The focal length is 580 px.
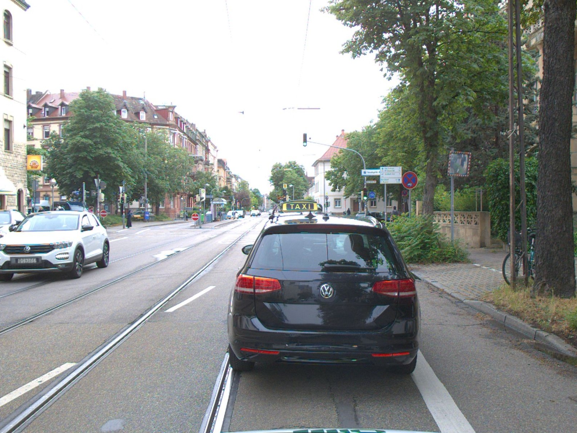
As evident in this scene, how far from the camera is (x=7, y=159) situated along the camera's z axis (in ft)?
128

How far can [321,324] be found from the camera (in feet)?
15.4

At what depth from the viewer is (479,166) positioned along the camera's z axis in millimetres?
22874

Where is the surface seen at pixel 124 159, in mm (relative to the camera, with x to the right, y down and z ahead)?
(-18382, -6122, 65913)

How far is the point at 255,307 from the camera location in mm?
4714

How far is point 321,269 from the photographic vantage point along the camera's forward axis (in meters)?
4.75

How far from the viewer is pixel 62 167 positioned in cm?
6037

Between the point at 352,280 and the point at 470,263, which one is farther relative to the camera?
the point at 470,263

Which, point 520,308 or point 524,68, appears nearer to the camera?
point 520,308

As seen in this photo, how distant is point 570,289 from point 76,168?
5607 cm

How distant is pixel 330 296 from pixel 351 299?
17 cm

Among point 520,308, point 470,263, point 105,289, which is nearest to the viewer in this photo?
point 520,308

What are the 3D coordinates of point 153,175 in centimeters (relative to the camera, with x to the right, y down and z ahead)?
(-1625, -469, 7067)

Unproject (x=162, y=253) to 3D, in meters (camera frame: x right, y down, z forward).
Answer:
(-4.58, 1.27, 21.33)

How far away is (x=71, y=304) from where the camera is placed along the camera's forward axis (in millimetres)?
9700

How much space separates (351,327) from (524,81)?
24.3 feet

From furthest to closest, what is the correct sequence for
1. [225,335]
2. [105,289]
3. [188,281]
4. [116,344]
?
[188,281]
[105,289]
[225,335]
[116,344]

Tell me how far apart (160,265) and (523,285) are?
10.4 m

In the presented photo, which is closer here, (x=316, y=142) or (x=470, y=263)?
(x=470, y=263)

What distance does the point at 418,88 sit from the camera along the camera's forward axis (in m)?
18.2

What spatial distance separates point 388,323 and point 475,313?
5.09 metres

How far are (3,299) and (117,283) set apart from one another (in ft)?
8.34

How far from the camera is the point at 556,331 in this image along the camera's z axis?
7454 millimetres
